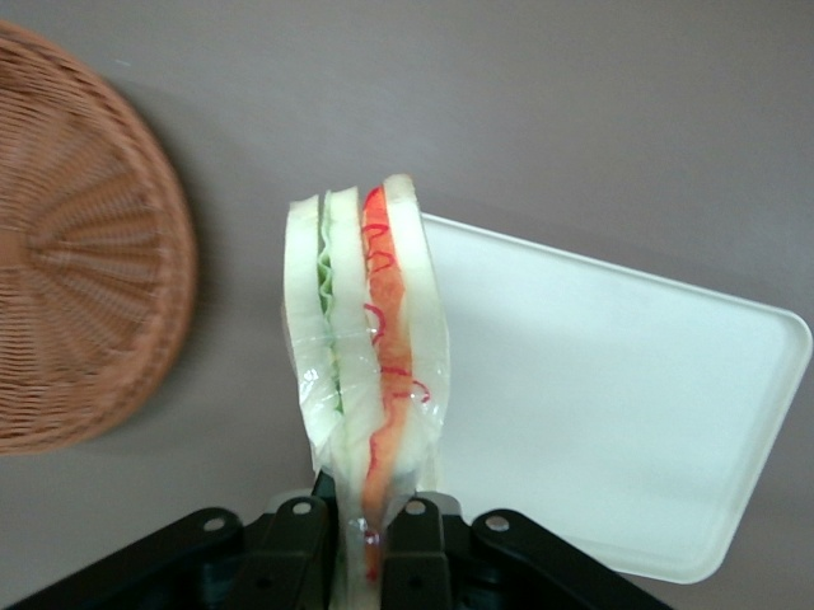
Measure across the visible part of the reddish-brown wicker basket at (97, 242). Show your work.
Physical span ~ 24.0 cm
Edges: (97, 76), (97, 433)
Span in the image = 433 - 76 = 357 px
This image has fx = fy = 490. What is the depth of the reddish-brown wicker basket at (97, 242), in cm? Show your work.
Distance from the camera = focal length * physical span / span in the image = 490 * 24.0 / 357 = 32.9 cm
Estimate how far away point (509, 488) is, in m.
0.43
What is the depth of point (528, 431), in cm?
42.4
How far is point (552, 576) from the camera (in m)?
0.09
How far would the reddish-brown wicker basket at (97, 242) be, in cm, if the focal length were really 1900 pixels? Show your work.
Distance from the camera = focal length * physical span / span in the image = 1900 * 24.0 / 357 = 127.7 cm
